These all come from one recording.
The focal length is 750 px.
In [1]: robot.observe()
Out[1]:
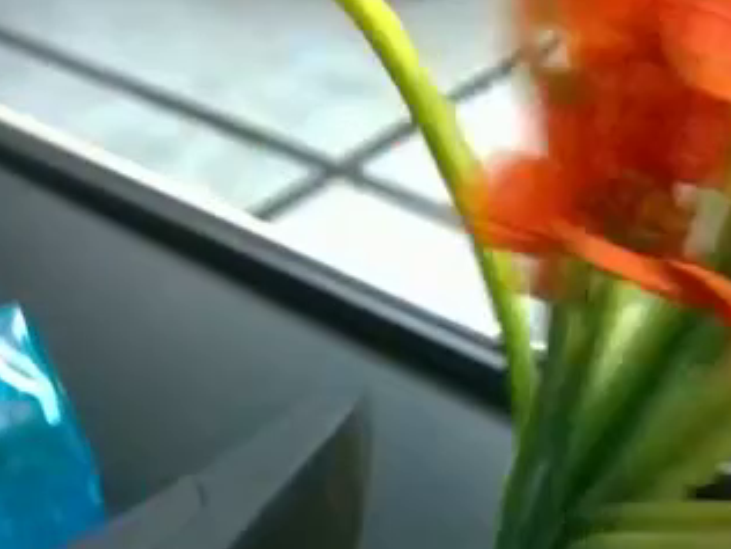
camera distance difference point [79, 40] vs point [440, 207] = 996 mm
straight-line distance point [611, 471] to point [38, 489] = 233 mm
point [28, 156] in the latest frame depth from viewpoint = 564 mm
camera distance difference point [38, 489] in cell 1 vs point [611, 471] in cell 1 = 188 mm
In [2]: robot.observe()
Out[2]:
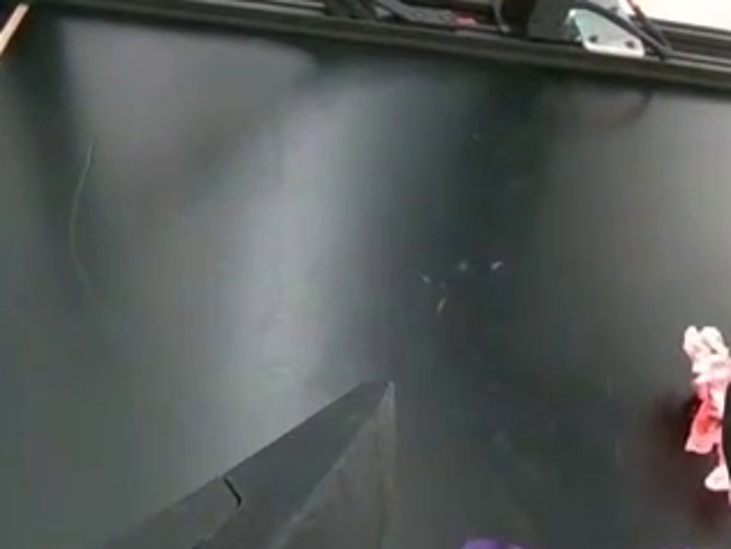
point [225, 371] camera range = 365 mm
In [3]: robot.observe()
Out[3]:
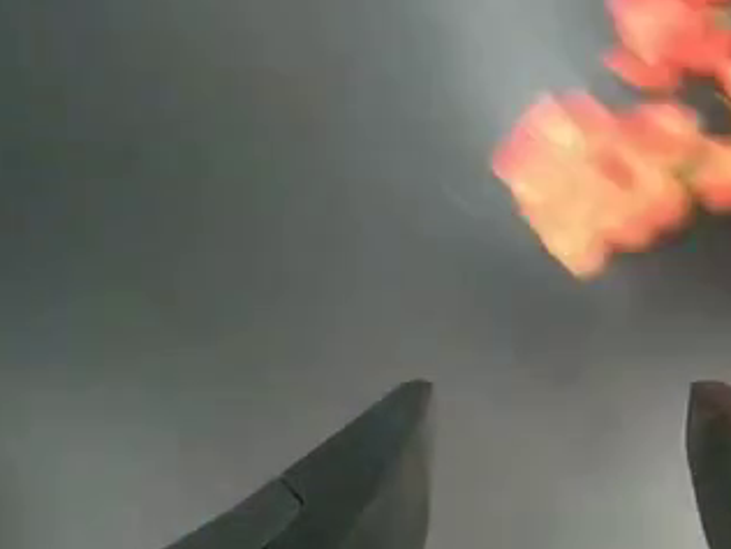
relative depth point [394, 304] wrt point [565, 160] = 27 mm
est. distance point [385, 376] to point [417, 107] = 71 mm
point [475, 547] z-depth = 196 mm
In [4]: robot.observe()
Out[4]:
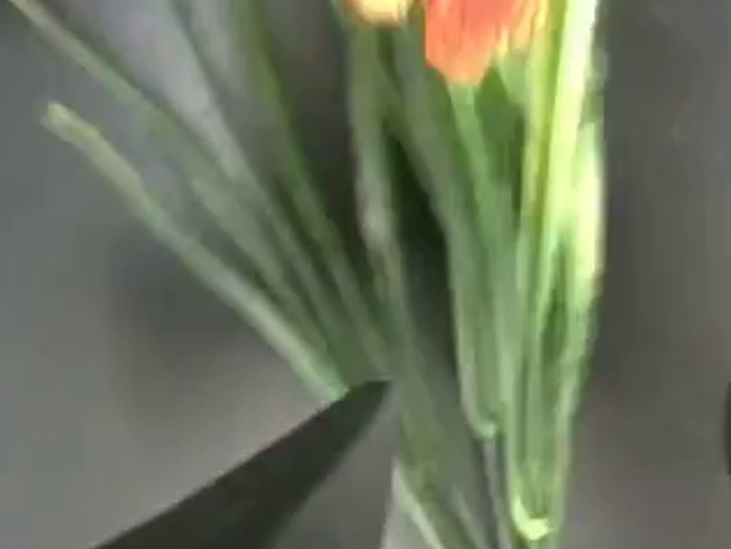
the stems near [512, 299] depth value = 136 mm
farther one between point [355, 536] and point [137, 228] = point [137, 228]
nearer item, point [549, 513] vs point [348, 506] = point [348, 506]
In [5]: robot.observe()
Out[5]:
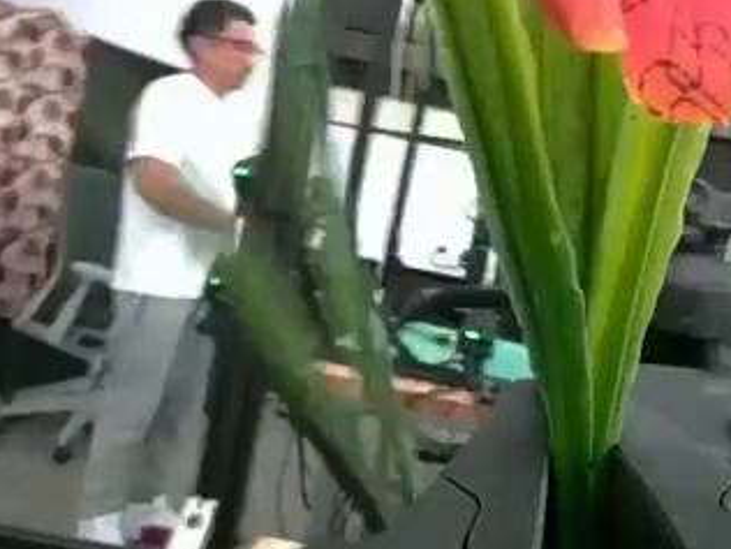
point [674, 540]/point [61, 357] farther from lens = point [61, 357]
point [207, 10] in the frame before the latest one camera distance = 142 mm
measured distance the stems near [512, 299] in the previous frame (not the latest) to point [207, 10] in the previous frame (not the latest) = 75 mm
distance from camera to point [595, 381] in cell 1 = 74 mm
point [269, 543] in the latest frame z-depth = 819 mm
